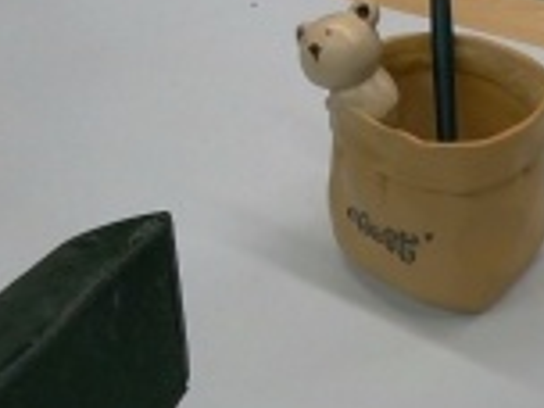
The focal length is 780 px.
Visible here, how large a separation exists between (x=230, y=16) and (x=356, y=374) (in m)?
0.296

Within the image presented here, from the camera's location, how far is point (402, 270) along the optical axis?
10.62 inches

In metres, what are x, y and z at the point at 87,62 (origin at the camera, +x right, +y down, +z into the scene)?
(-0.101, -0.081, 0.477)

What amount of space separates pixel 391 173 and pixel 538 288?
8.0cm

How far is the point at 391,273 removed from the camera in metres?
0.275

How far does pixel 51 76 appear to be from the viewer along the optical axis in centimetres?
46.8

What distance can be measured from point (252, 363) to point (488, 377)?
0.269ft

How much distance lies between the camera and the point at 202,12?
0.507 metres

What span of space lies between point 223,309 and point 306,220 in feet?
0.182

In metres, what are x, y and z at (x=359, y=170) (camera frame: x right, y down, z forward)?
(0.030, -0.011, 0.260)

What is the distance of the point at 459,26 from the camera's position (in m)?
0.472

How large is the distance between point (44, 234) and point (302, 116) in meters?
0.129

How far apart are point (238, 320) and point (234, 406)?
0.039 metres

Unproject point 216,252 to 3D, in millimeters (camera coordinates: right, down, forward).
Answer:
(-20, 20, 328)

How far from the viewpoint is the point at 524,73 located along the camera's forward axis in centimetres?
26.1

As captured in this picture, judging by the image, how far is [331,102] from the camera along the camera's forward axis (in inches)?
10.22

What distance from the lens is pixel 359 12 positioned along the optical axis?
24.8 centimetres

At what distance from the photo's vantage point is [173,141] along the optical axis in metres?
0.398
